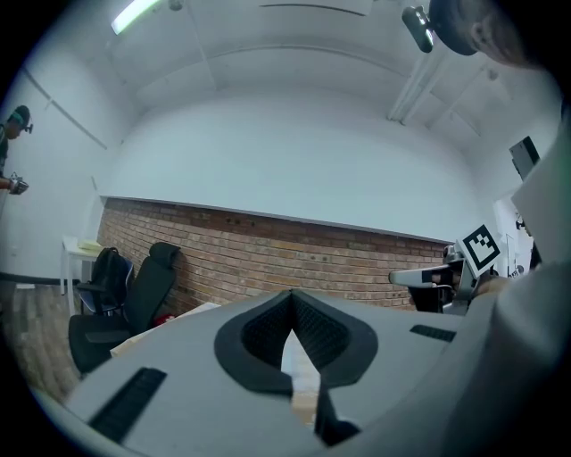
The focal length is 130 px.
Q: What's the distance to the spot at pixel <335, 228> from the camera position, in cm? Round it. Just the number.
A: 94
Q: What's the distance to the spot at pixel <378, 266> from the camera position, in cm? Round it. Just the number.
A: 87
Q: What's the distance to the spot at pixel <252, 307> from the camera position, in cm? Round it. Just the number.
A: 8
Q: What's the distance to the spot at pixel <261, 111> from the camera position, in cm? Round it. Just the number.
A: 106
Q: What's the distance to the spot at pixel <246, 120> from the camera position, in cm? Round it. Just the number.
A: 103
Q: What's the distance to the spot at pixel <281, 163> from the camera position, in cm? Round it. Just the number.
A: 90
